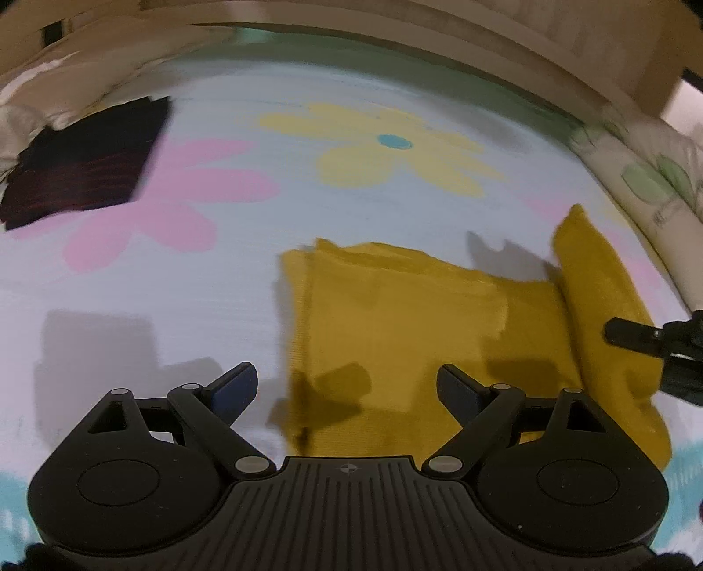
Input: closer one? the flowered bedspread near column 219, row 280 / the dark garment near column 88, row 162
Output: The flowered bedspread
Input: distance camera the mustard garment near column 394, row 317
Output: About 0.217 m
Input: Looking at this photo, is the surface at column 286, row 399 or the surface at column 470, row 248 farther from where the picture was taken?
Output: The surface at column 470, row 248
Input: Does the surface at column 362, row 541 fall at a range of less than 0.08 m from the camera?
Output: Yes
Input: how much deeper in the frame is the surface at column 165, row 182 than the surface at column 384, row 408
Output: About 0.086 m
